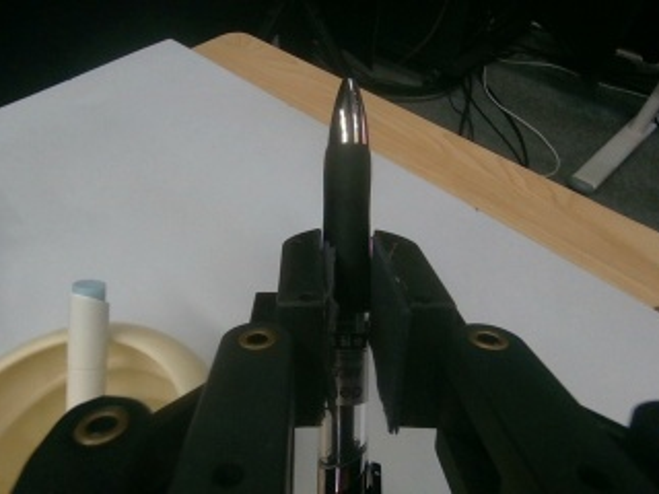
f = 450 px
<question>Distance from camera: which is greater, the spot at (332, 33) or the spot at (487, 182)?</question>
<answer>spot at (332, 33)</answer>
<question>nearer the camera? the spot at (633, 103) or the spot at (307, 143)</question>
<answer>spot at (307, 143)</answer>
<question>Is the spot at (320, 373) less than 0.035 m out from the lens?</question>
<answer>no</answer>
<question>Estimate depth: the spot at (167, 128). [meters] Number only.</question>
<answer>0.395</answer>
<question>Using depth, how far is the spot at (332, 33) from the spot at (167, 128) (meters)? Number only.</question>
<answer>1.228</answer>
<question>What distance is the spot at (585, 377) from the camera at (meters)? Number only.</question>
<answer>0.258</answer>
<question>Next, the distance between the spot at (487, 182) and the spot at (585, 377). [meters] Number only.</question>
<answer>0.187</answer>
